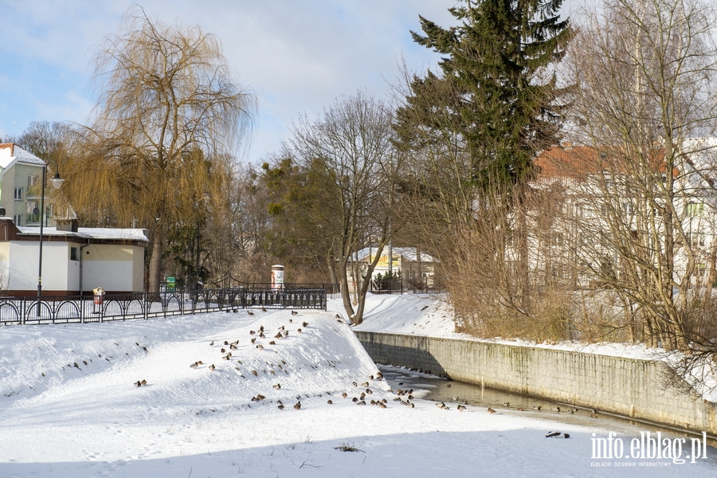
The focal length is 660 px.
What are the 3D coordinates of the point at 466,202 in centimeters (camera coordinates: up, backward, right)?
(155, -2814, 460)

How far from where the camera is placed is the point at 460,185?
28.5 metres

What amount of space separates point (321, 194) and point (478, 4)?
1337cm

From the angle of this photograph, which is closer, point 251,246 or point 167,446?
point 167,446

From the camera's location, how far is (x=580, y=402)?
62.5 feet

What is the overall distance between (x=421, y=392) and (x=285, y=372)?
509cm

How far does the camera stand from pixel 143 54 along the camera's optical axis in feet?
92.4

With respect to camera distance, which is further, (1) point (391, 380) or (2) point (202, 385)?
(1) point (391, 380)

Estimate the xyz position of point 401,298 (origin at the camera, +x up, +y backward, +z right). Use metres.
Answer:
(-3.36, -37.34, 2.46)

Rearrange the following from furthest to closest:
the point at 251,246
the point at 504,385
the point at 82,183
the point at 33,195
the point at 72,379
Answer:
the point at 251,246
the point at 33,195
the point at 82,183
the point at 504,385
the point at 72,379

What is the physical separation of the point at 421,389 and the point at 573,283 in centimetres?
617

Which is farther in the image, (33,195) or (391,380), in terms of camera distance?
(33,195)

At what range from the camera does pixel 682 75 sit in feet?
59.5

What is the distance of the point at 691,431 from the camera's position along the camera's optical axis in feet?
50.3

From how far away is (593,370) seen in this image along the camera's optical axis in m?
18.8

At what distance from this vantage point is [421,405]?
59.6 feet

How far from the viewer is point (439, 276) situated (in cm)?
2969

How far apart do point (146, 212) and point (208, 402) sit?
14.3 meters

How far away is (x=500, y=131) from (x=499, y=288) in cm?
688

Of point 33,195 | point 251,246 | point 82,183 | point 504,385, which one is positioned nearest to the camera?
point 504,385

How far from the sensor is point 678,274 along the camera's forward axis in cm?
1827

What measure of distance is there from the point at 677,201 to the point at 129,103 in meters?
21.2

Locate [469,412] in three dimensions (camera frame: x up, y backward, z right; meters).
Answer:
(-4.47, -17.02, 2.86)
